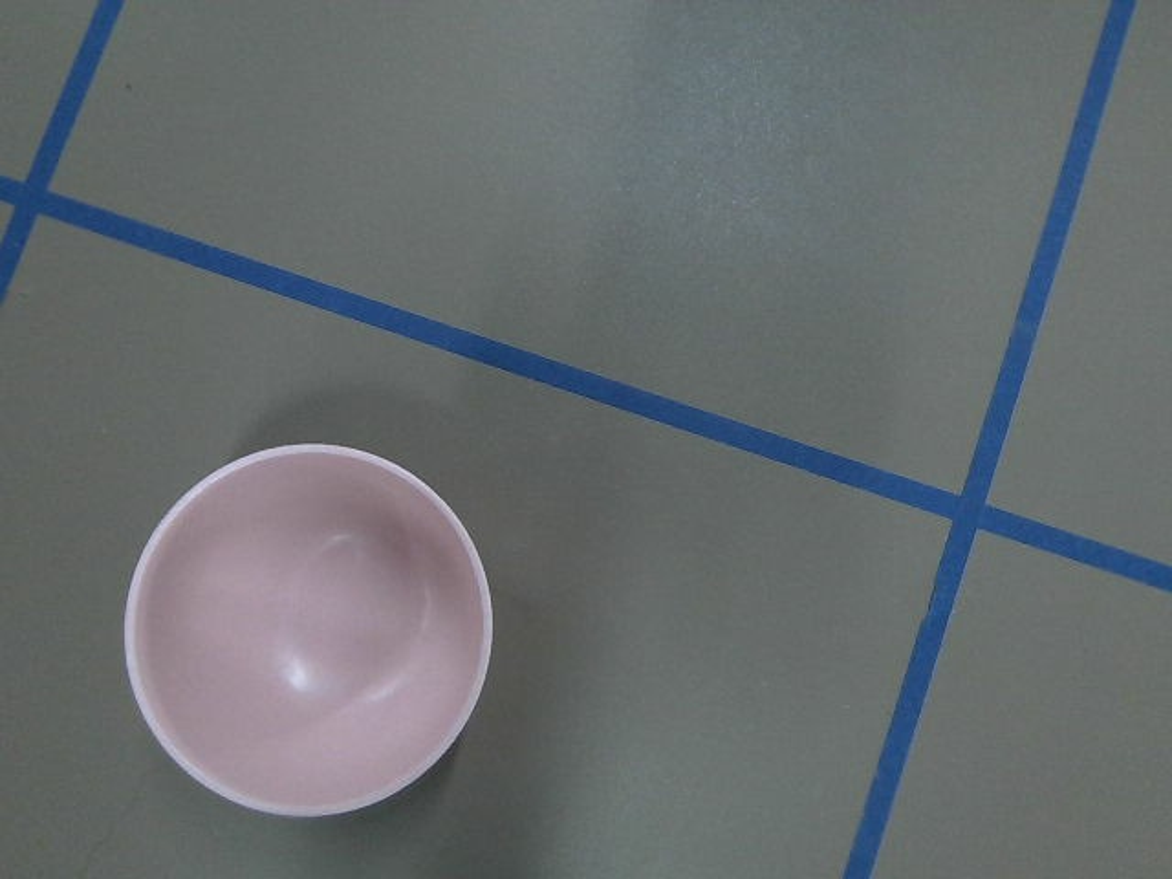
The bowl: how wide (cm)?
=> Something like 11.9cm.
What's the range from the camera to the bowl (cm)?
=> Roughly 32.6cm from the viewpoint.
